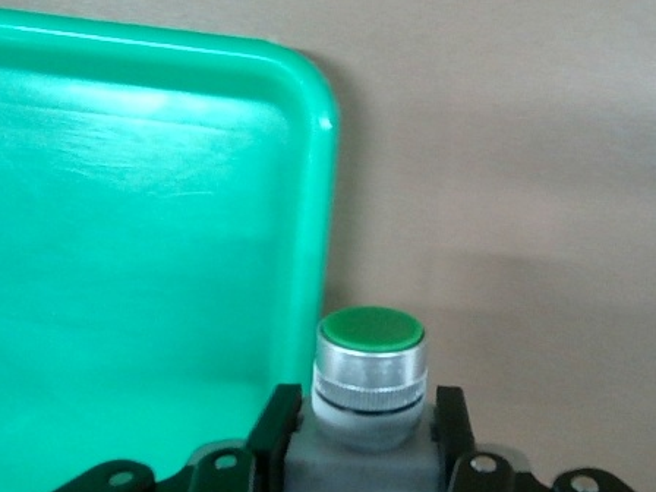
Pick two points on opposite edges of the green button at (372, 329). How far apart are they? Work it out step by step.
True size ≈ 2.5 cm
Endpoints: (321, 329), (422, 329)
Size in pixels = 422 − 321 = 101 px
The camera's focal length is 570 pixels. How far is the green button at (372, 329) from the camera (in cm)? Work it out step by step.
Depth = focal length × true size ÷ size in pixels = 570 × 2.5 ÷ 101 = 14.1 cm
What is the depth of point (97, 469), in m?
0.110
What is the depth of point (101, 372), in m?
0.249
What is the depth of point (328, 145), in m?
0.201
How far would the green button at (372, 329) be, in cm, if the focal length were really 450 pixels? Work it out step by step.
Depth = focal length × true size ÷ size in pixels = 450 × 2.5 ÷ 101 = 11.1 cm
